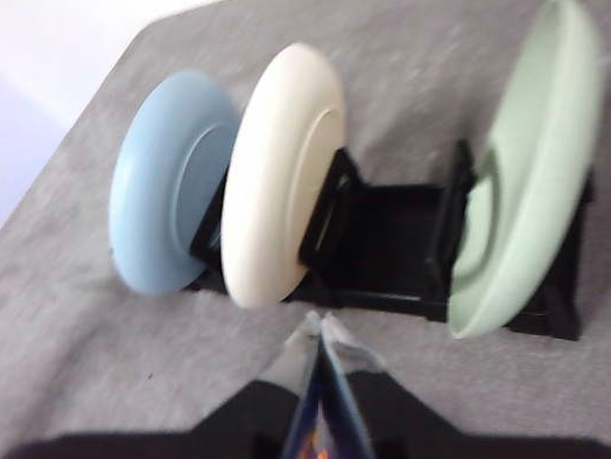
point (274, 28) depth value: 754 mm
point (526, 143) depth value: 351 mm
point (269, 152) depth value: 305 mm
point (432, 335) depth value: 379 mm
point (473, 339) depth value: 361 mm
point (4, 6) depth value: 1081 mm
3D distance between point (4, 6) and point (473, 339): 1148 mm
